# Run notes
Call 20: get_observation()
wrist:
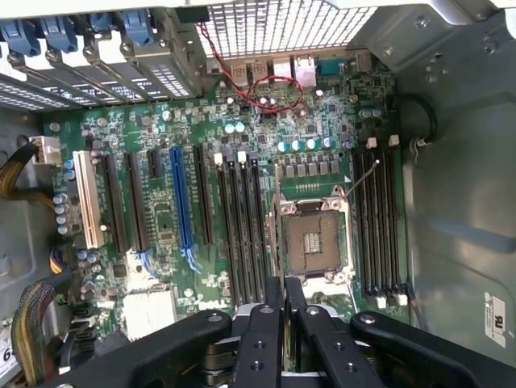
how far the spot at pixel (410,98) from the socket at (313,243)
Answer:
152 mm
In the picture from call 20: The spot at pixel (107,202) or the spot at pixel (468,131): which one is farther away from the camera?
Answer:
the spot at pixel (107,202)
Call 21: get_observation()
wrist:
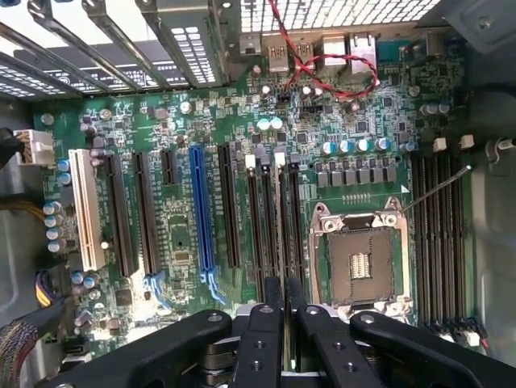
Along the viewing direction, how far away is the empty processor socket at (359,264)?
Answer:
245 mm
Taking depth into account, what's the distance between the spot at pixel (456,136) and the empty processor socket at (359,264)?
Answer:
120 mm
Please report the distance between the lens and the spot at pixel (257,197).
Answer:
237 mm
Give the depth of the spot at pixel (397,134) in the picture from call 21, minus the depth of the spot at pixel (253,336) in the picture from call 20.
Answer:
150 mm
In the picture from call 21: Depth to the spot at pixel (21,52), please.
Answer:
150 mm
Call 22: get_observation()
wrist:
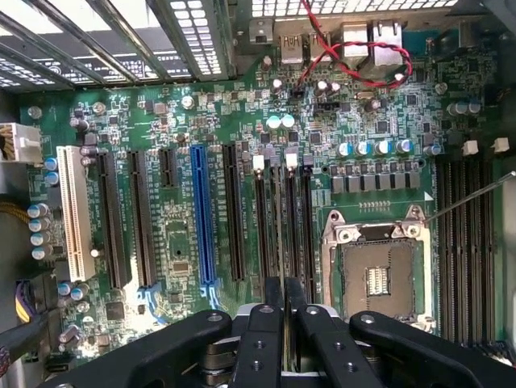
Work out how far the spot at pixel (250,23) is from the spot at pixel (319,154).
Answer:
91 mm
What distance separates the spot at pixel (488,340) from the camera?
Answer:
224 mm
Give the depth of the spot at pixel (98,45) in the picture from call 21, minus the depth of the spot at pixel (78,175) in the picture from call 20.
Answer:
-124 mm
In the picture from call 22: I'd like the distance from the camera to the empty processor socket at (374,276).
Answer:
220 mm
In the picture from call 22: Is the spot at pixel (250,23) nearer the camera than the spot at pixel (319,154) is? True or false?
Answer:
true
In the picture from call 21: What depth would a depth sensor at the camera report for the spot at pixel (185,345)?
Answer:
90 mm
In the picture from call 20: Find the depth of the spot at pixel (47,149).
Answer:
265 mm
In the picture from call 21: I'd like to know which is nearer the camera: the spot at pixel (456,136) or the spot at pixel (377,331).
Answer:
the spot at pixel (377,331)
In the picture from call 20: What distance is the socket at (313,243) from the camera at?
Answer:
301 mm
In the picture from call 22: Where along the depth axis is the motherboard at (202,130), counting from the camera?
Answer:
212 mm
